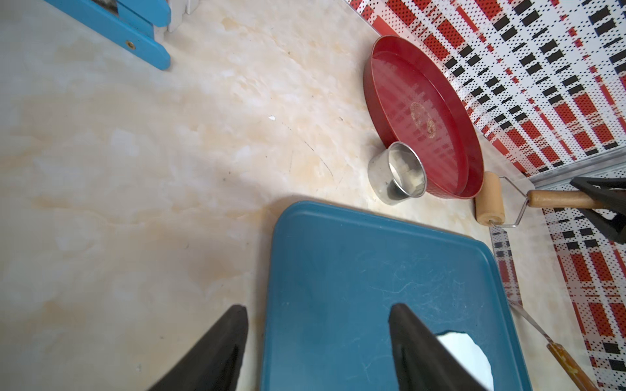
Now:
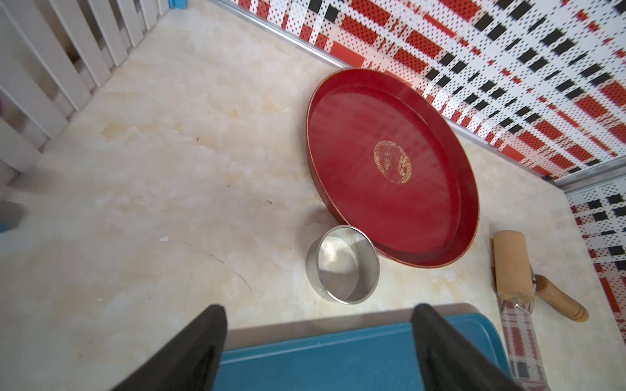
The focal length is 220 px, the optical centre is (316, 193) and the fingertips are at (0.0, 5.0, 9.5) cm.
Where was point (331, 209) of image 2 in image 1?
[386, 137]
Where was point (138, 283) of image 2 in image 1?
[257, 143]
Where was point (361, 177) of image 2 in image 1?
[402, 123]
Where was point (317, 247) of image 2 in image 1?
[382, 156]
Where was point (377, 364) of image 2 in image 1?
[418, 253]
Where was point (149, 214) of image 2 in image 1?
[260, 96]
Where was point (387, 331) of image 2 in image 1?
[426, 234]
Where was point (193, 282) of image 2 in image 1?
[294, 156]
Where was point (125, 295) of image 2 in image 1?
[249, 148]
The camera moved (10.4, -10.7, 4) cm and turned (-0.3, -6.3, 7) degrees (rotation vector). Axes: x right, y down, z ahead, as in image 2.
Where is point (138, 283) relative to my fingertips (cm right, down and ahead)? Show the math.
Same point in image 1: (257, 143)
Lens distortion: small
Without the rotation = (257, 143) rotated by (0.3, 6.3, -7) degrees = (277, 149)
Parallax in x = 277 - 138 = 139 px
Pixels from centre = 277 - 316 = -39 px
Depth = (focal length * move right - pixels from centre * move ahead) / parallax = (220 * 10.4 - (-39) * 4) / 139 = (2288 - (-156)) / 139 = 2444 / 139 = 17.6 cm
Right of the camera ≈ -14.3 cm
Down from the camera ≈ 6.8 cm
Offset = (right, down, depth) - fingertips = (-14.3, 6.8, 17.6) - (0.0, 5.0, 9.5) = (-14.3, 1.8, 8.1) cm
Between the fingers? no
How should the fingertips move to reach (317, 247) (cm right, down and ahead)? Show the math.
Same point in image 1: (382, 156)
Lens distortion: small
Without the rotation = (382, 156) rotated by (0.3, 6.3, -7) degrees = (404, 144)
Parallax in y = 144 - 247 = -103 px
Pixels from centre = 144 - 193 = -49 px
Depth = (focal length * move down - pixels from centre * move ahead) / parallax = (220 * (-10.7) - (-49) * 4) / (-103) = (-2354 - (-196)) / (-103) = -2158 / (-103) = 21.0 cm
Right of the camera ≈ 0.1 cm
Down from the camera ≈ 4.8 cm
Offset = (right, down, depth) - fingertips = (0.1, 4.8, 21.0) - (0.0, 5.0, 9.5) = (0.1, -0.2, 11.5) cm
Between the fingers? no
